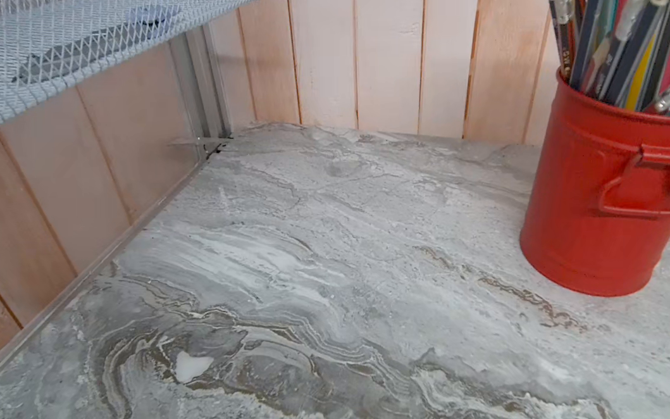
extra depth of the spot at pixel (x=436, y=21) over the spot at pixel (x=657, y=375)	21.3 centimetres
the spot at pixel (x=530, y=371) camera range	21.8 centimetres
farthest of the spot at pixel (x=135, y=143) and the spot at pixel (x=337, y=379)	The spot at pixel (x=135, y=143)
depth to the spot at pixel (x=173, y=119)	48.2 centimetres
